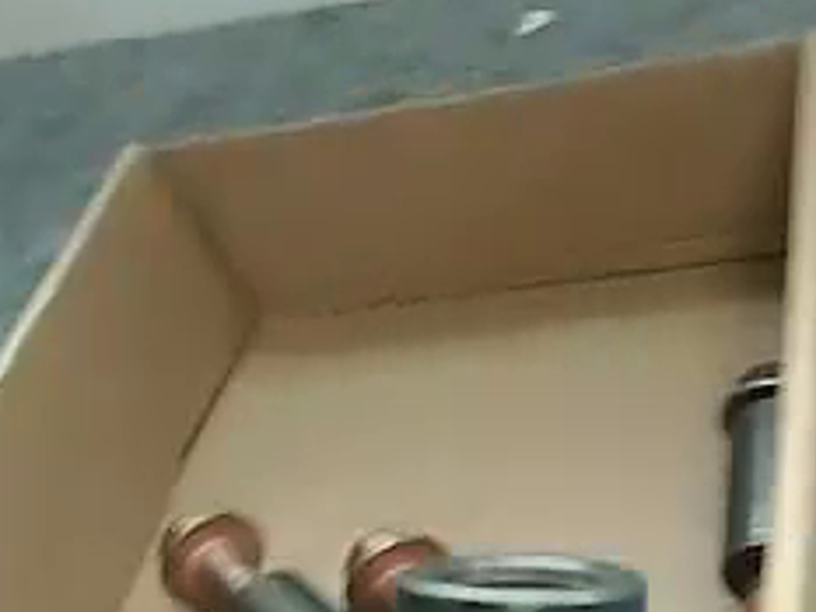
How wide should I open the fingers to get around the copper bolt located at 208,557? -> approximately 18 mm
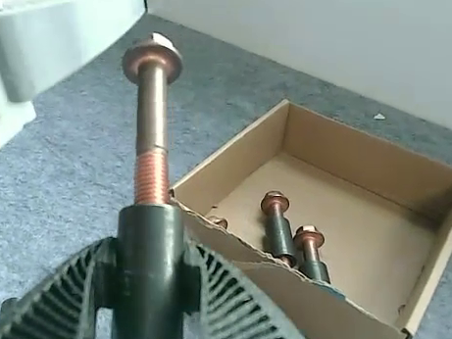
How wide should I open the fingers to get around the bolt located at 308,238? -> approximately 19 mm
